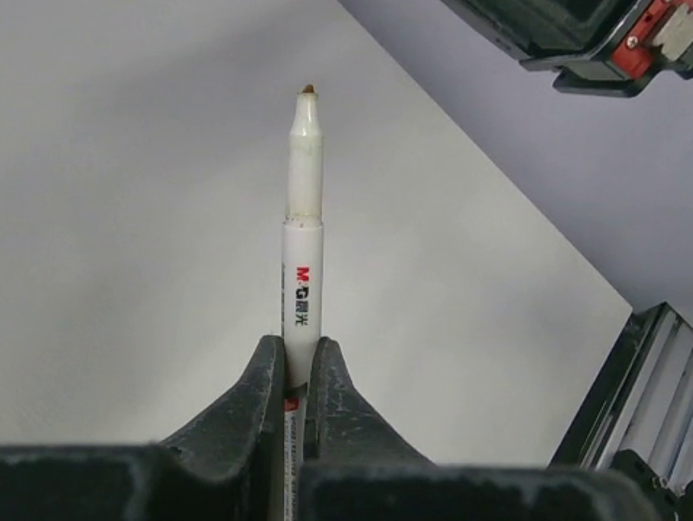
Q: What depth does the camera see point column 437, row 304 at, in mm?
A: 460
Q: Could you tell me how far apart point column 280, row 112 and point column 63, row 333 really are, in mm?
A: 257
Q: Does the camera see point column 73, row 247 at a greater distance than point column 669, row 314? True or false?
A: false
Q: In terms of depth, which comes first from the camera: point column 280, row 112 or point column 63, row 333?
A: point column 63, row 333
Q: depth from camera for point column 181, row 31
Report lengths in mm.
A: 479
